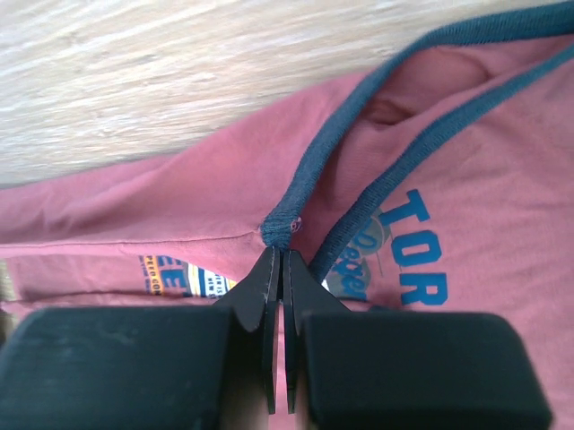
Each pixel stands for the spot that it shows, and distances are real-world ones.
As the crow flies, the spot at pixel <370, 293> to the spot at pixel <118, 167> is 0.229 m.
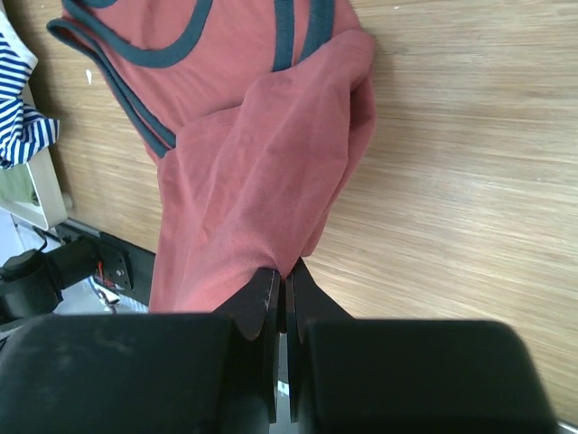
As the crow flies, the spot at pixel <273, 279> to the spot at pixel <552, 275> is 0.207 m.
